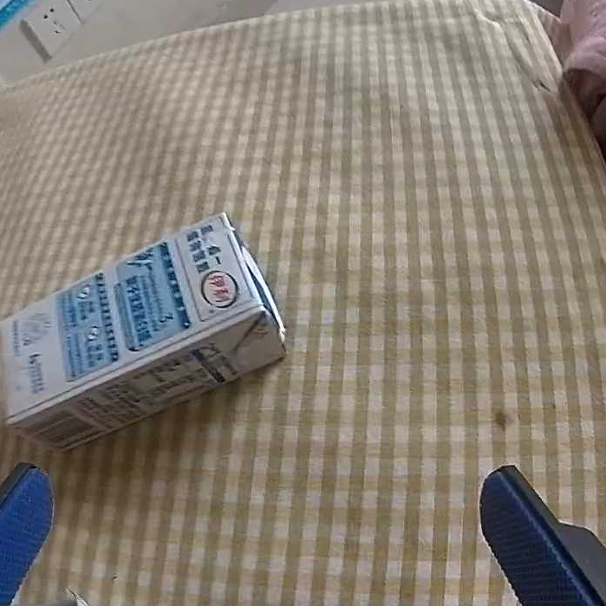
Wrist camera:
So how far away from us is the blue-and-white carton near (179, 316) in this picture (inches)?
roughly 7.4 inches
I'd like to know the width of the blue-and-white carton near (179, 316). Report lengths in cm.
roughly 6.0 centimeters
